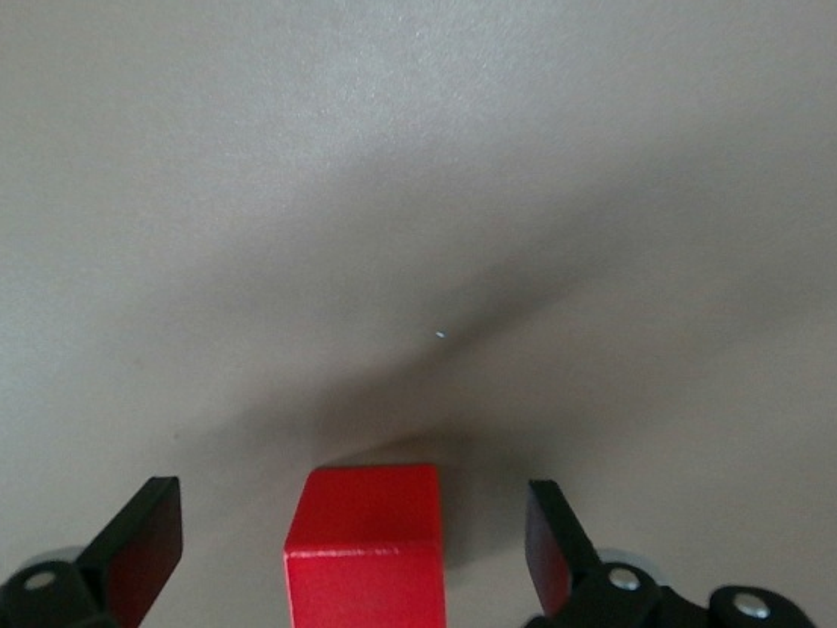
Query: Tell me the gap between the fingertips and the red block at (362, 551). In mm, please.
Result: 18
